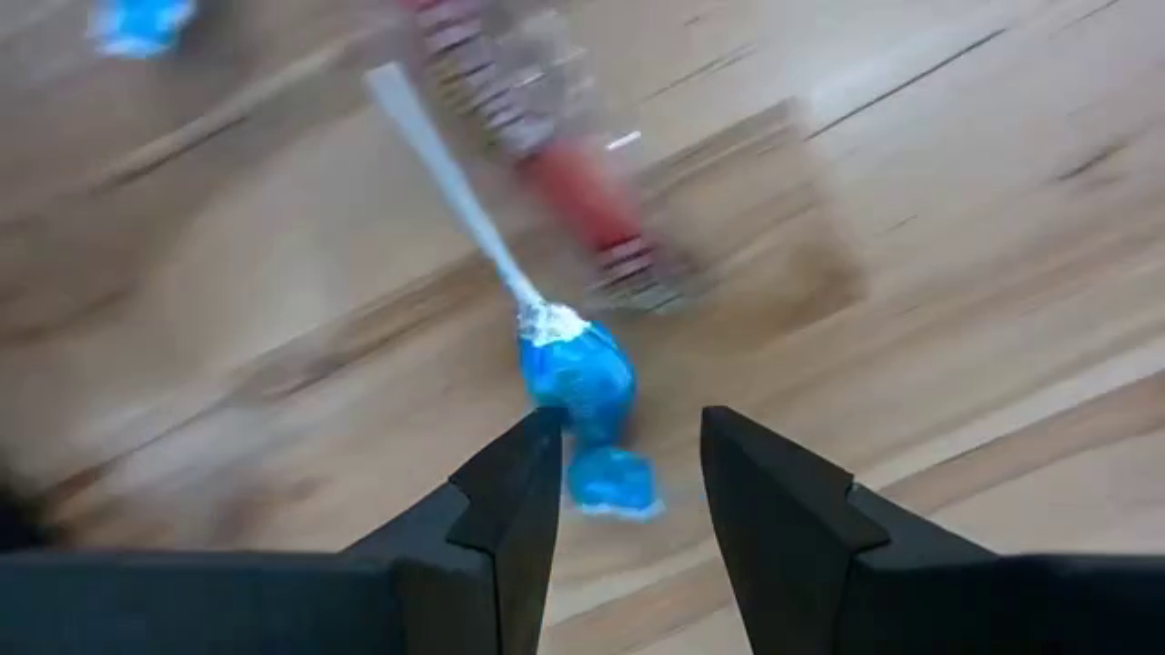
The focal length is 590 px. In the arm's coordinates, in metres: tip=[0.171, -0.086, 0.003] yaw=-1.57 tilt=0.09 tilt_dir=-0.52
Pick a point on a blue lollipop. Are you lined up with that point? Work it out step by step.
Blue lollipop: pixel (581, 379)
Spot straight below the gripper: (634, 415)
Gap right in the image ≈ -0.010 m
Gap up in the image ≈ 0.010 m
Image right, in the arm's axes = (cos(yaw), sin(yaw)) = (cos(-1.57), sin(-1.57)) = (0.001, -1.000)
Image up, in the arm's axes = (-sin(yaw), cos(yaw)) = (1.000, 0.001)
Move = gap right × image right + gap up × image up = -0.010 × (0.001, -1.000) + 0.010 × (1.000, 0.001) = (0.010, 0.010) m
New position = tip + move = (0.171, -0.086) + (0.010, 0.010) = (0.181, -0.076) m
Distance to move = √(0.010² + 0.010²) = 0.014 m
Lined up (within 0.02 m)? 0.014 < 0.02, so yes
